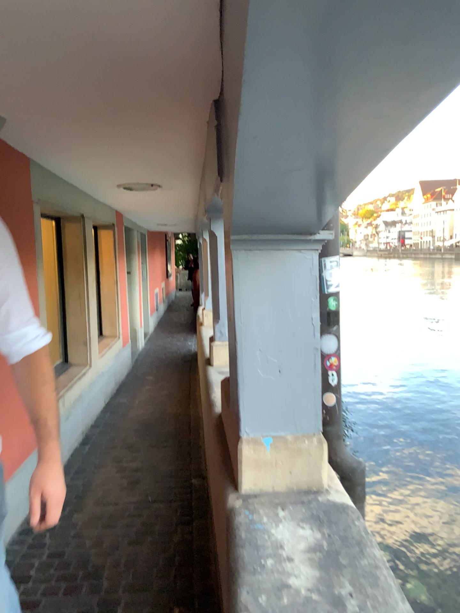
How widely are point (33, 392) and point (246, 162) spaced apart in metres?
0.77

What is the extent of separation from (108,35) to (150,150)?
1743 millimetres

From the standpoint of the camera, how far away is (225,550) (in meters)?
1.44

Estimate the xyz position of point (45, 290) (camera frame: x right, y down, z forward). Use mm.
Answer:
(-1625, -89, 4500)

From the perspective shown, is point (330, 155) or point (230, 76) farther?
point (330, 155)

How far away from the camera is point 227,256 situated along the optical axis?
5.57 ft

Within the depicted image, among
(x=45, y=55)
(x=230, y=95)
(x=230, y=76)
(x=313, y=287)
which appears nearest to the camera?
(x=230, y=76)

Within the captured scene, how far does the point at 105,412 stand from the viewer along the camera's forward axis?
15.5 ft

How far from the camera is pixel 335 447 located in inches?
81.1

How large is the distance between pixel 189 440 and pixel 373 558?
9.19 feet

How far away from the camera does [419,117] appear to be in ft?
2.56

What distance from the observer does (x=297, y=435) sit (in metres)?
1.76

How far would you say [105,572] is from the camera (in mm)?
2361

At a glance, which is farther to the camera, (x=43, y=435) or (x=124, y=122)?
(x=124, y=122)

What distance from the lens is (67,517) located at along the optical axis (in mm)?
2887

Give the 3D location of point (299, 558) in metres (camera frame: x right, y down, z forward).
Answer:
(0.19, 0.68, 1.34)

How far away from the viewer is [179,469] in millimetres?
3516

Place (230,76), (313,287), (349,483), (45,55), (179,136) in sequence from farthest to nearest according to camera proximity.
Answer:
(179,136) > (349,483) > (313,287) > (45,55) > (230,76)

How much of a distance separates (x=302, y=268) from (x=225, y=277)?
26 cm

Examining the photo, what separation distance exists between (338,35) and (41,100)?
1.72 metres

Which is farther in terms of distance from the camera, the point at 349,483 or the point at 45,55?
the point at 349,483

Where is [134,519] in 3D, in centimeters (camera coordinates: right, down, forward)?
(-53, 123, 285)

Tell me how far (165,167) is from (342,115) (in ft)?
9.80
